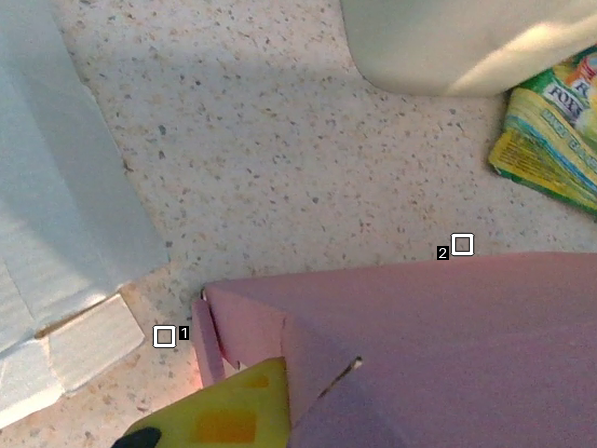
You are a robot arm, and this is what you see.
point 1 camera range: 0.174 m
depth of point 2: 0.241 m
